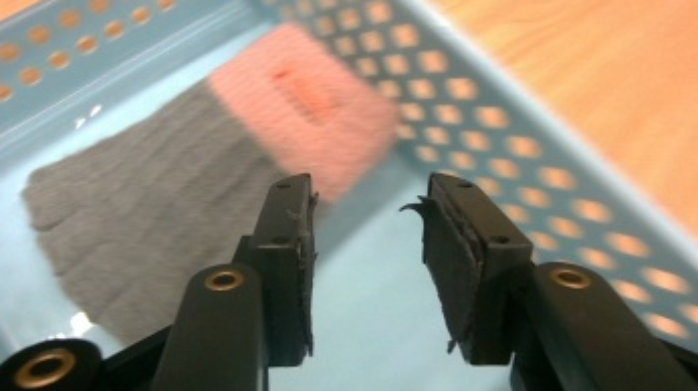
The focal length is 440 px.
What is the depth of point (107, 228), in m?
0.20
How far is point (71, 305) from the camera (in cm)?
19.1
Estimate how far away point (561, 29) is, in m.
0.26
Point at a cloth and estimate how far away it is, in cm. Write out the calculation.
Pixel: (317, 129)
Opposite edges: (57, 275), (369, 89)
Apparent size = √((369 - 57)² + (275 - 89)²) = 363 px
Real size ≈ 16.3 cm
Depth = focal length × real size / apparent size = 440 × 16.3 / 363 = 19.8 cm
